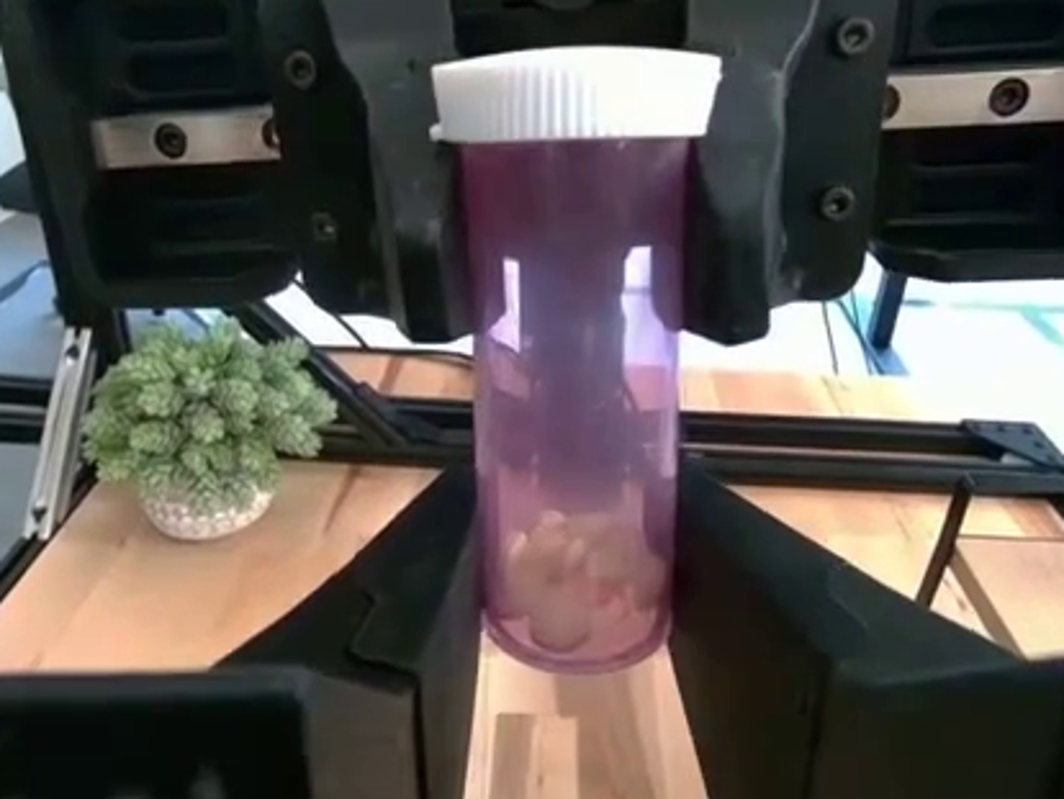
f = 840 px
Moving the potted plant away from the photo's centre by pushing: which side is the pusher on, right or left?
Right.
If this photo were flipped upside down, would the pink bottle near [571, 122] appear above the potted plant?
No.
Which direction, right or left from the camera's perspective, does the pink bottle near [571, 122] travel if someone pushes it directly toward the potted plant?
Left.
